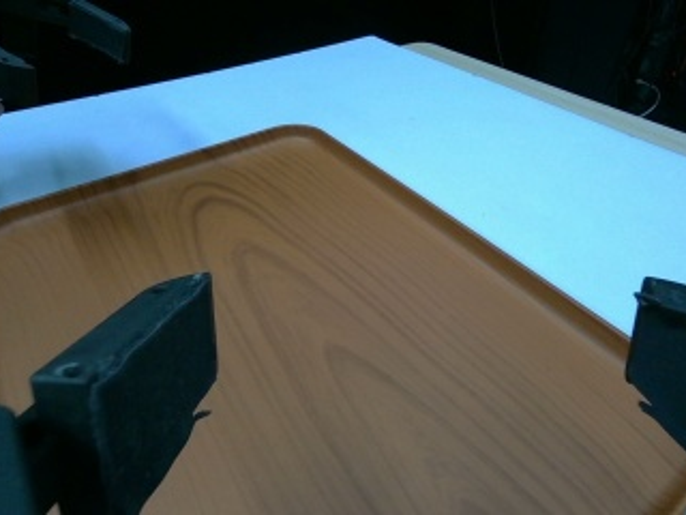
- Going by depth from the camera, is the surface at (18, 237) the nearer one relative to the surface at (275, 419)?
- Nope.
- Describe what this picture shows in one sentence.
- A close view from a robot's gripper, with its dark fingers at either side, looks over an empty brown wood-grain tray lying on a pale blue-white surface against a dark background.
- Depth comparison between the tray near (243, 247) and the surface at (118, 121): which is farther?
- The surface at (118, 121).
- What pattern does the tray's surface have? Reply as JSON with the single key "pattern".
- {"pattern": "wood grain"}
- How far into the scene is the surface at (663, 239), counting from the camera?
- 29.9 centimetres.
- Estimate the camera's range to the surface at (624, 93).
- 148.5 centimetres.
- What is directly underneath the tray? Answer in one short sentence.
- The tray is on a flat, pale blue-white surface.
